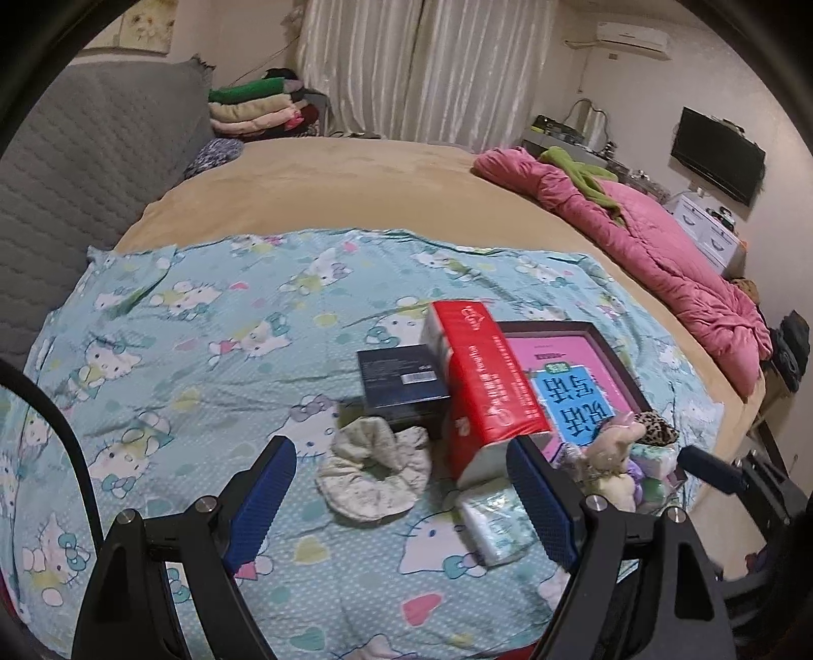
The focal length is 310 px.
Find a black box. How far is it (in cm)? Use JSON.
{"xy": [402, 379], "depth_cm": 28.2}
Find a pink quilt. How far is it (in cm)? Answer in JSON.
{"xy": [650, 248], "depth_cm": 71.2}
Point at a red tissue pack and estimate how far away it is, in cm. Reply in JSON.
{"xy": [495, 406], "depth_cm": 24.3}
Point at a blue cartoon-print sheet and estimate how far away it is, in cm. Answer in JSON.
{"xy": [173, 360], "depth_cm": 31.3}
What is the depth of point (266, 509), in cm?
8.2
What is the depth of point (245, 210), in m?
0.603
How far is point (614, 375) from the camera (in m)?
0.403
